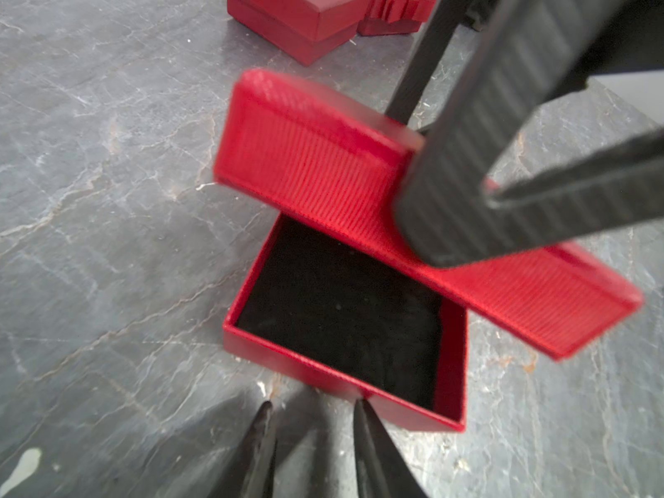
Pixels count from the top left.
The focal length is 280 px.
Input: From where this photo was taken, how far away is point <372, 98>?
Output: 22.4 cm
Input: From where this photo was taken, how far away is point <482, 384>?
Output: 13.5 cm
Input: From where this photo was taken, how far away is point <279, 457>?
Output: 9.7 cm
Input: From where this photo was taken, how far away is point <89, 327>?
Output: 9.6 cm
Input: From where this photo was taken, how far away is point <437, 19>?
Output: 10.5 cm
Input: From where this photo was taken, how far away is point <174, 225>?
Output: 12.5 cm
